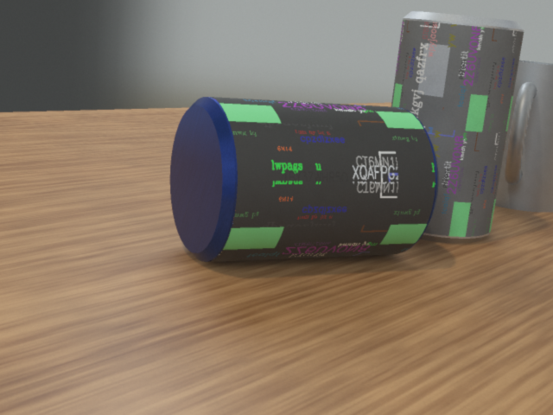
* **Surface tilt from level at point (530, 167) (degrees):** 90
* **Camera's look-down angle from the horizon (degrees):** 13
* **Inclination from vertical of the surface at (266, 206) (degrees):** 3
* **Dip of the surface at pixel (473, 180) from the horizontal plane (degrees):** 90
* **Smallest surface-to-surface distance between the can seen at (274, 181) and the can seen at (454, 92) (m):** 0.023
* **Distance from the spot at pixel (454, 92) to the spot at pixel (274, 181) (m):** 0.138
